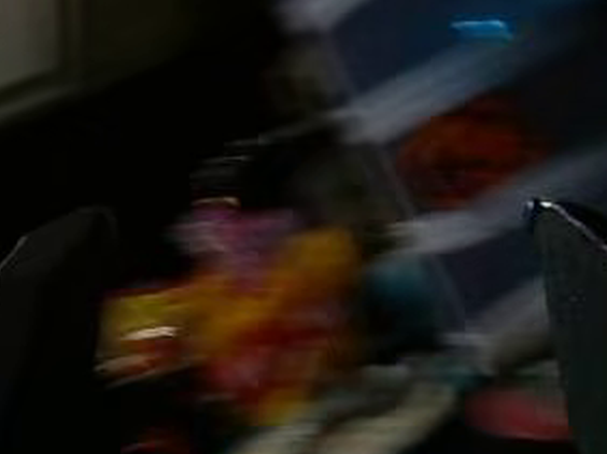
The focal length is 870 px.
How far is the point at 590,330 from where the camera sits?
99 millimetres

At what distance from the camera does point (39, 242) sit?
0.299ft

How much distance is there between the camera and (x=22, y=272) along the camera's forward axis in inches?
3.34

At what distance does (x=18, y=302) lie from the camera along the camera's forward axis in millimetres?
81

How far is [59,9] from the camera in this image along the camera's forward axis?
845 mm

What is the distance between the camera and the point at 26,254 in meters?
0.088

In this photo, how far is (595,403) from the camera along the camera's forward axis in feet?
0.322

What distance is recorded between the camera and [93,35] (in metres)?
0.900

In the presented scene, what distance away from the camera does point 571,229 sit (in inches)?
4.03
